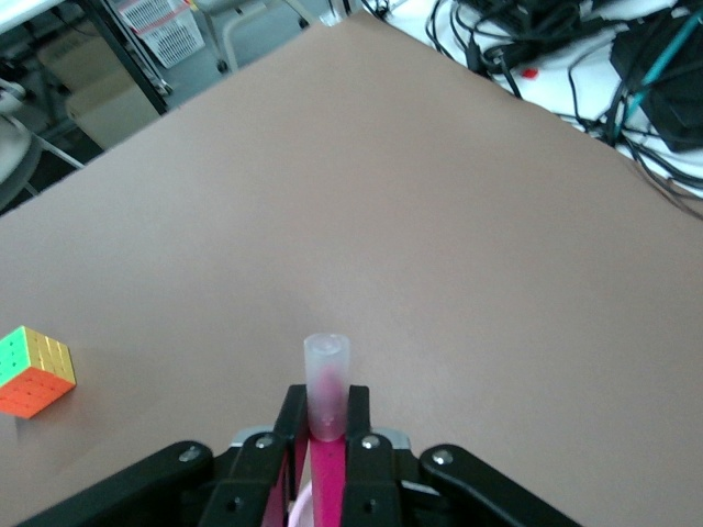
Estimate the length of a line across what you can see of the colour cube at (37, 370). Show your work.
True span ≈ 8.6 cm
Endpoints: (37, 332), (37, 413)
Apparent span = 413 - 332 = 81 px
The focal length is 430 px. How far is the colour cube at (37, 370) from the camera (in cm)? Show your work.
Distance = focal length * true span / apparent span = 430 * 8.6 / 81 = 45.7 cm
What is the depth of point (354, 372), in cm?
39.0
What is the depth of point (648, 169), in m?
0.407
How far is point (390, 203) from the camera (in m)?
0.487
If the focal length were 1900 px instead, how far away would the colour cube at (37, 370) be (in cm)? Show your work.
Distance = focal length * true span / apparent span = 1900 * 8.6 / 81 = 201.7 cm
